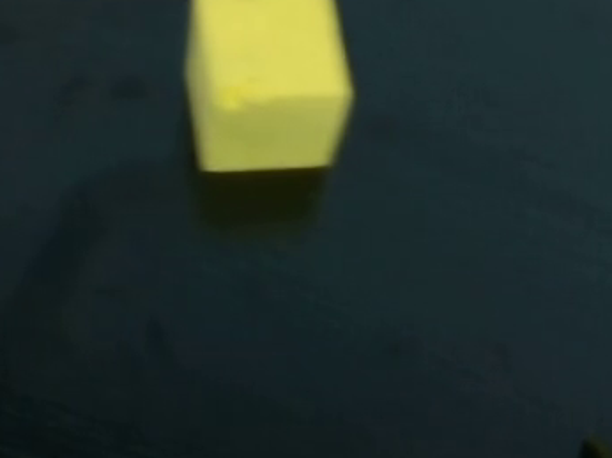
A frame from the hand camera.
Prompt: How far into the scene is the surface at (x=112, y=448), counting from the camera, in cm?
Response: 26 cm

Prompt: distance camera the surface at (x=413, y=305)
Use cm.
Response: 29 cm

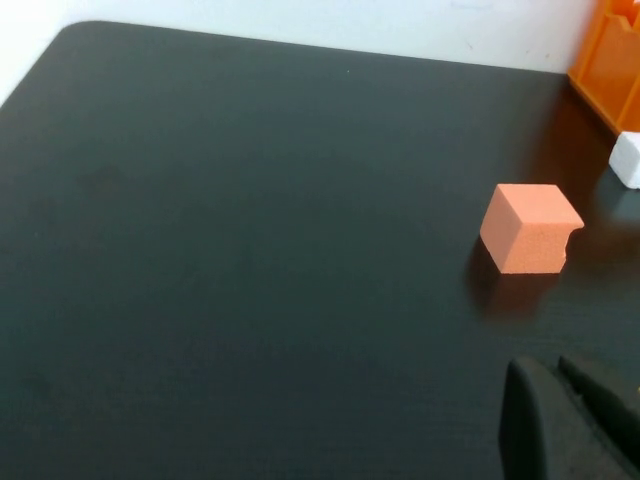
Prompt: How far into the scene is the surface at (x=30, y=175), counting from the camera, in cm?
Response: 38 cm

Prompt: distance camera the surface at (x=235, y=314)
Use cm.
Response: 30 cm

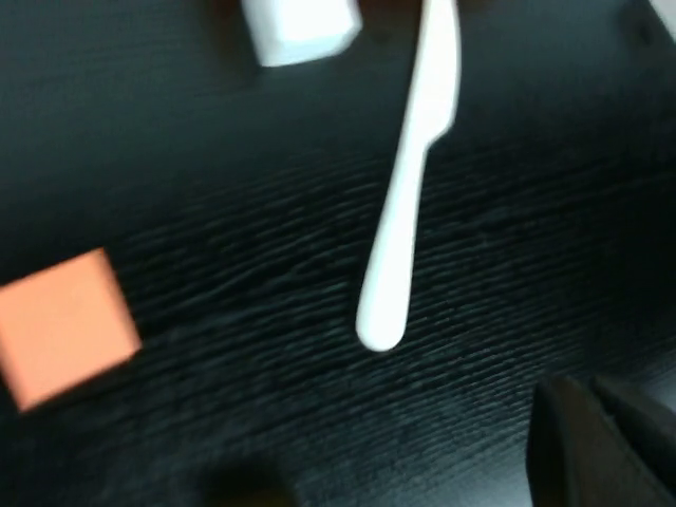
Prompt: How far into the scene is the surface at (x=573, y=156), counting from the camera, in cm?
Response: 34 cm

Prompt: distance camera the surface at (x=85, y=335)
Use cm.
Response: 24 cm

